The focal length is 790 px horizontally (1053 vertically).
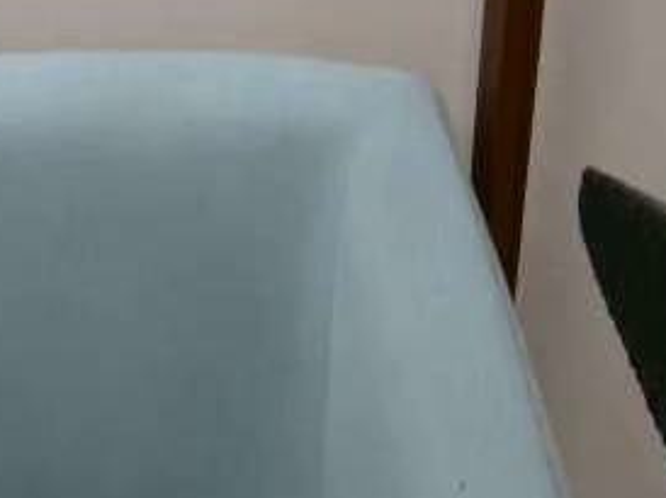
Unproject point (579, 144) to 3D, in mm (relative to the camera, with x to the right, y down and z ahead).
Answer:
(258, -85, 897)

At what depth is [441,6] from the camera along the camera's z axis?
815 mm

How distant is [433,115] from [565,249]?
0.291 m

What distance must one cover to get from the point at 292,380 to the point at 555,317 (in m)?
0.383

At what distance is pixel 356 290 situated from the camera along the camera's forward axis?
0.623 m

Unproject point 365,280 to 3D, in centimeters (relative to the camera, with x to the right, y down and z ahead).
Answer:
(2.2, 1.8, 61.1)

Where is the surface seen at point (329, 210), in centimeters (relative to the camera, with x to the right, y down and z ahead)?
(-0.5, -2.5, 67.3)

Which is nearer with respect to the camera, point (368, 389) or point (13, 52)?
point (368, 389)

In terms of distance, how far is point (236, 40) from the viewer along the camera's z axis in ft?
2.586

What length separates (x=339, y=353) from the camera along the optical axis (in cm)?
65.6

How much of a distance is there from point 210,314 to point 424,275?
20.2 cm

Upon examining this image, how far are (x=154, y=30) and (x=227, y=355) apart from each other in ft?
0.864

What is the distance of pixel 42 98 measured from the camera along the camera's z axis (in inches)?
25.65

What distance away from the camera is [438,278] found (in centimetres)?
57.7

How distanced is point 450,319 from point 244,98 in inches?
9.46

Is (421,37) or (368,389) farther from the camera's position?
(421,37)

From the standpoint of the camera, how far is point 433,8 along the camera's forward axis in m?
0.814

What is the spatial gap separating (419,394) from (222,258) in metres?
0.225

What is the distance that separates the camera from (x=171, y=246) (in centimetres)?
66.8

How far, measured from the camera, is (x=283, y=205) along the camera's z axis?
26.63 inches
